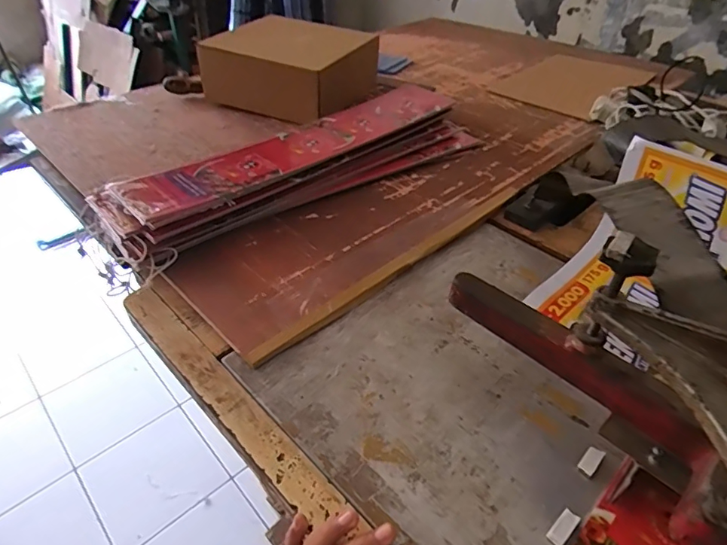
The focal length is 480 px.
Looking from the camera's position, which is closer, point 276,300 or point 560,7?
point 276,300

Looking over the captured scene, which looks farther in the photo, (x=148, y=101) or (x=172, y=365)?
(x=148, y=101)

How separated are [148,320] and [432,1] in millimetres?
1973

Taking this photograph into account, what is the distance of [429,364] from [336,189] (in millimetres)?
312

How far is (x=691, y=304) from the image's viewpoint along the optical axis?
363mm

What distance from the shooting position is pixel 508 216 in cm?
66.5

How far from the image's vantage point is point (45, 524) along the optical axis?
1.227m

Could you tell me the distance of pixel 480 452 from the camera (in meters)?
0.411

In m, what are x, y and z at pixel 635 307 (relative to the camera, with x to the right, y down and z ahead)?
(0.193, 0.025, 0.339)

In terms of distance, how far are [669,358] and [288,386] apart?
12.22 inches

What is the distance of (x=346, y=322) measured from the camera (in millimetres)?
519

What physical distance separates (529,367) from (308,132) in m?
0.483

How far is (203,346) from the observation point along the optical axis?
1.608 feet

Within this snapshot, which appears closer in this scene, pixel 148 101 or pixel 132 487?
pixel 148 101

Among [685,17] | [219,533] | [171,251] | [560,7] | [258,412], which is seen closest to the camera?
[258,412]

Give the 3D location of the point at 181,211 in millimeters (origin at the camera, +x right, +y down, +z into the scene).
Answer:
(-212, -71, 559)

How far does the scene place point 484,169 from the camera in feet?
2.488

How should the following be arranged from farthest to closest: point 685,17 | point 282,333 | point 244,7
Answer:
point 244,7, point 685,17, point 282,333

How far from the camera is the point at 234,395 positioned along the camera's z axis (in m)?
0.451

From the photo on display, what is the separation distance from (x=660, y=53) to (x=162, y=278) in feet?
5.330

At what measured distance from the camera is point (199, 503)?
126.3cm

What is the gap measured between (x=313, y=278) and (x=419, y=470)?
248 millimetres

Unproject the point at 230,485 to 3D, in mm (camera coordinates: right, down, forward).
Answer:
(-360, 576, 1290)
